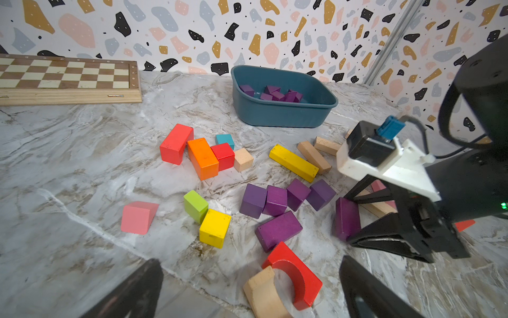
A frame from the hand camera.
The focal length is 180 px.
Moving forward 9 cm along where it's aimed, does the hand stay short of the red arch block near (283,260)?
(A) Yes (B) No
B
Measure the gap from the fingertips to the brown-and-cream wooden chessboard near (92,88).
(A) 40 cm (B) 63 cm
A
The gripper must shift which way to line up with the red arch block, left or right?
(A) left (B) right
B
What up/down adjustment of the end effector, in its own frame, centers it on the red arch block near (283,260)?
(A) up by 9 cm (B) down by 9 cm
B
